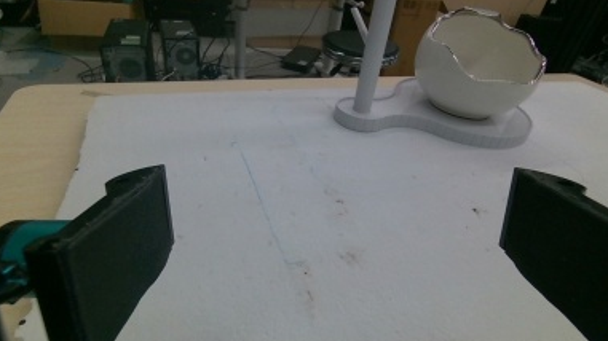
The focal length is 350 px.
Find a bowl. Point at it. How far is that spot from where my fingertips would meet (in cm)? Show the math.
Where the fingertips would meet: at (331, 183), depth ≈ 11.4 cm
Bowl: at (479, 61), depth ≈ 43.5 cm
Ahead = object depth - fingertip depth = 43.5 - 11.4 = 32.1 cm
Right of the fingertips ≈ 21.4 cm
Down from the fingertips ≈ -13.3 cm
Total distance = √(ahead² + right² + down²) = √(32.1² + 21.4² + (-13.3)²) = 40.8 cm
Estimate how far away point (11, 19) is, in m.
2.212
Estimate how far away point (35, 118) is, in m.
0.348
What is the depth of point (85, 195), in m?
0.245
